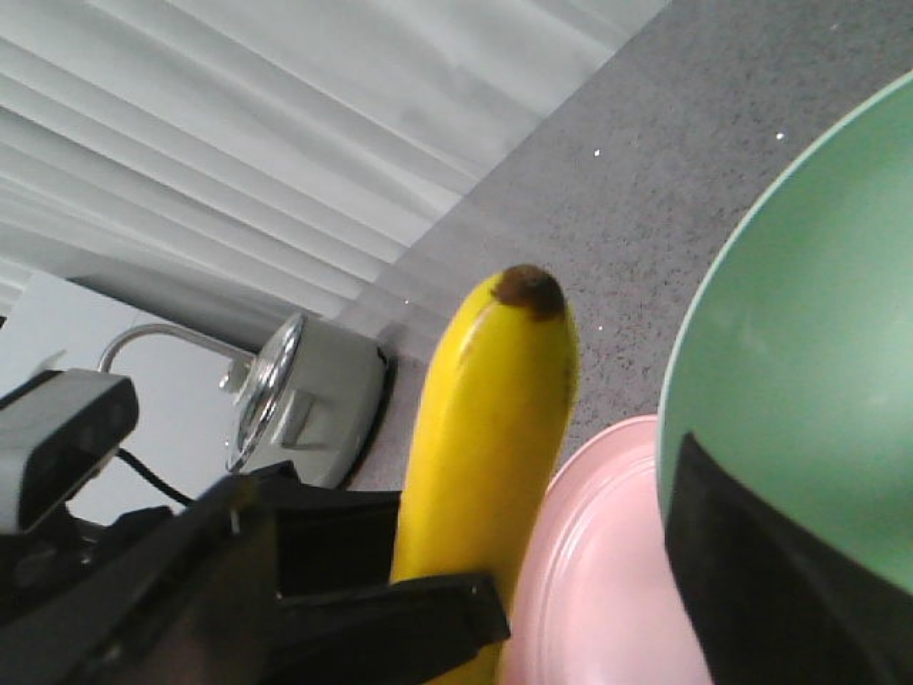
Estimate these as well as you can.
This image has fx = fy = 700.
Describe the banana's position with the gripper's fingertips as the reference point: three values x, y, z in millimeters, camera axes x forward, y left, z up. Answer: [42, -8, 17]
